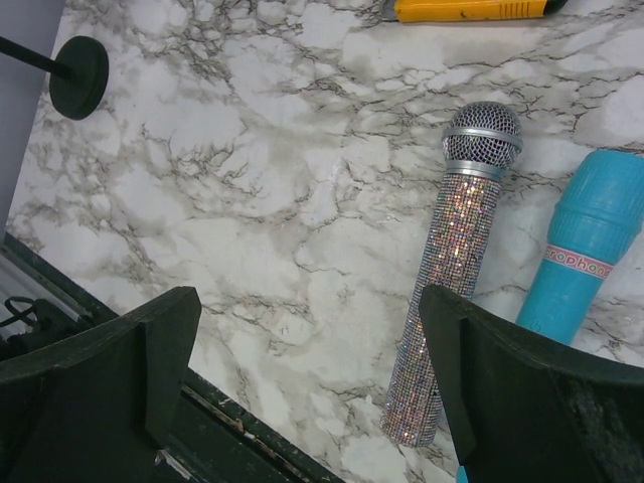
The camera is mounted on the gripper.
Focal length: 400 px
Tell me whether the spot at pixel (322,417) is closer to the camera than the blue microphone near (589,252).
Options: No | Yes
No
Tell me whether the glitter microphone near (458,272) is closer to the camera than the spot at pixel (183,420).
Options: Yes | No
Yes
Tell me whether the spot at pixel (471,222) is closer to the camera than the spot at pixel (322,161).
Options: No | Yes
Yes
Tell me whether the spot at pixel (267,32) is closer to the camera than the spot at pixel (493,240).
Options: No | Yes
No
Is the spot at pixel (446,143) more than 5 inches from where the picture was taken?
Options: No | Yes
Yes
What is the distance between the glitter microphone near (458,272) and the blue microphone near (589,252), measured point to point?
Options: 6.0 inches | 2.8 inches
2.8 inches
